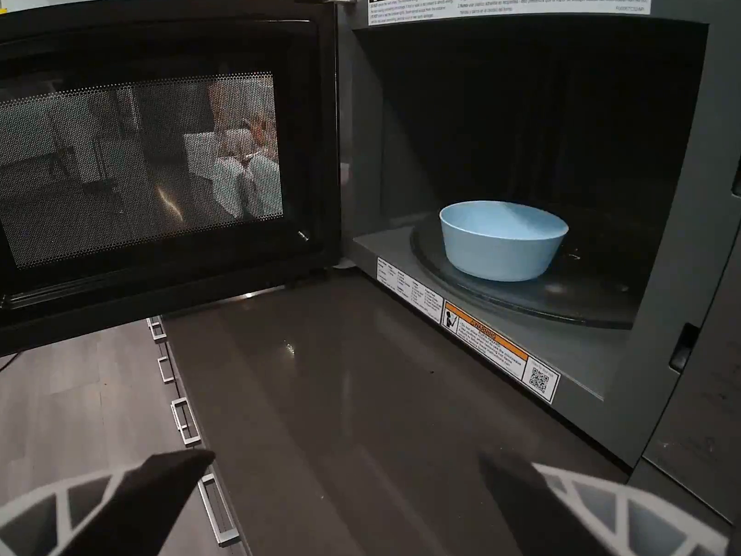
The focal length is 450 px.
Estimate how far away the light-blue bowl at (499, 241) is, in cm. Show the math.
Actual size ~ 10.2 cm
Edges: (442, 233), (558, 249)
Size in the image = sqrt((558 - 442)**2 + (249 - 233)**2) = 117 px
Distance from the camera = focal length * actual size / size in the image = 450 * 10.2 / 117 = 39.2 cm
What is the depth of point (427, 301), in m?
0.440
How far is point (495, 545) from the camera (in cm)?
24.8
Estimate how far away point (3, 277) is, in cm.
38.9
